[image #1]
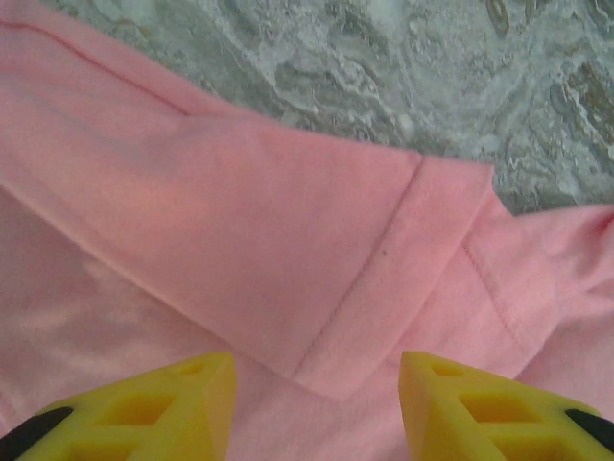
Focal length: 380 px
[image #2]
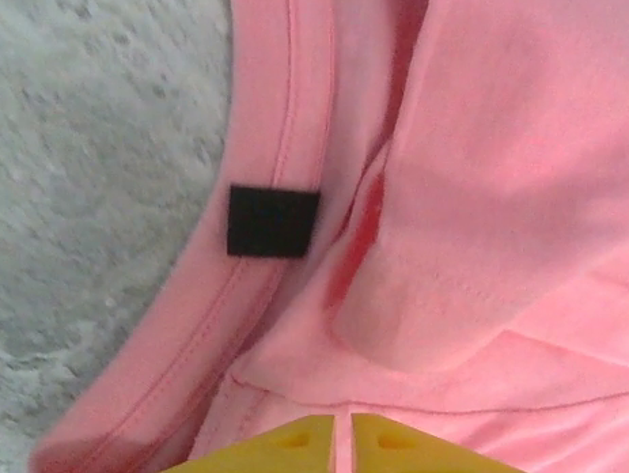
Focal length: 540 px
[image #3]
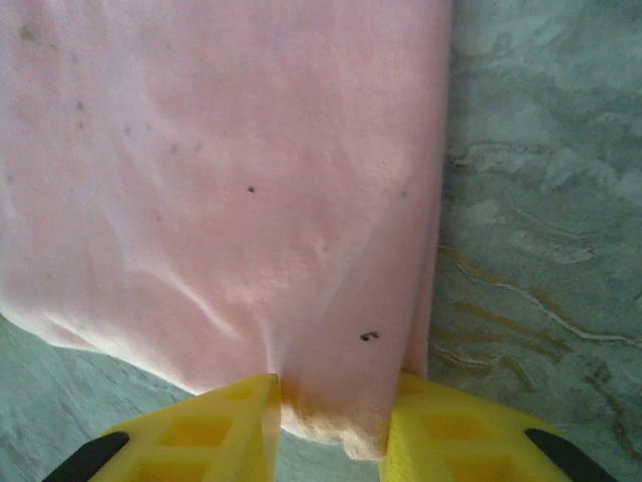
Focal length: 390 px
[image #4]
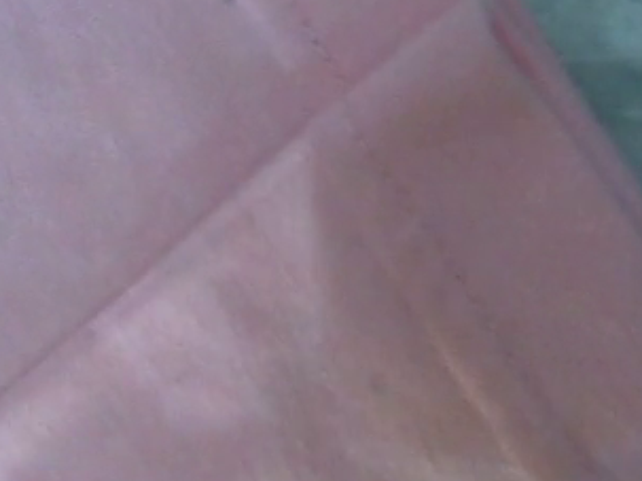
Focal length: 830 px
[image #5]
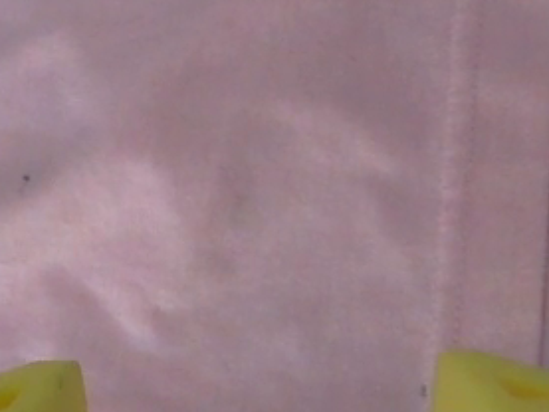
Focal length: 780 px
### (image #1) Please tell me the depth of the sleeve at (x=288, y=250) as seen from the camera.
12.8 centimeters

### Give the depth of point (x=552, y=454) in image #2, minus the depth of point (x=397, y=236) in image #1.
2.2 centimeters

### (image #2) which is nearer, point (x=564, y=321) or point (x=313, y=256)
point (x=313, y=256)

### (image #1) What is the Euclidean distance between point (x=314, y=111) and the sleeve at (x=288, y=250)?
5.0 centimeters

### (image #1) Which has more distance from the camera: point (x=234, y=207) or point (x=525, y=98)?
point (x=525, y=98)

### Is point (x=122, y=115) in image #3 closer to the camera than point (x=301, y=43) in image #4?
no

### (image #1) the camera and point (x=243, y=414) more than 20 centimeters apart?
no

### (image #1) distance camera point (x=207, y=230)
11.8 centimeters

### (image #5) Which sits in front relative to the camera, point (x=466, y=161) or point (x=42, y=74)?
point (x=466, y=161)

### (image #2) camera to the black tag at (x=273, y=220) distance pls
12.1 centimeters

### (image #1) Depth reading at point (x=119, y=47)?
11.6 centimeters

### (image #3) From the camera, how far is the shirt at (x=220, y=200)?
10.2 centimeters

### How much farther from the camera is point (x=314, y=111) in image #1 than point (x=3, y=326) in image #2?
2.3 centimeters

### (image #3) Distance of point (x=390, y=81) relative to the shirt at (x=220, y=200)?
5.1 centimeters

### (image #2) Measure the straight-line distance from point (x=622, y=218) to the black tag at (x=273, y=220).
8.1 centimeters

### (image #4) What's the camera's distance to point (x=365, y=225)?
9.7 centimeters

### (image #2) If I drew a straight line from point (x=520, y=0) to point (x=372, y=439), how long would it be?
9.5 centimeters

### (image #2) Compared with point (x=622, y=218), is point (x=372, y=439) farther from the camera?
no

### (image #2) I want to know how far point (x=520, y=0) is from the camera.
11.3 centimeters

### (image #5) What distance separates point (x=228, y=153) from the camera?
19.7 centimeters

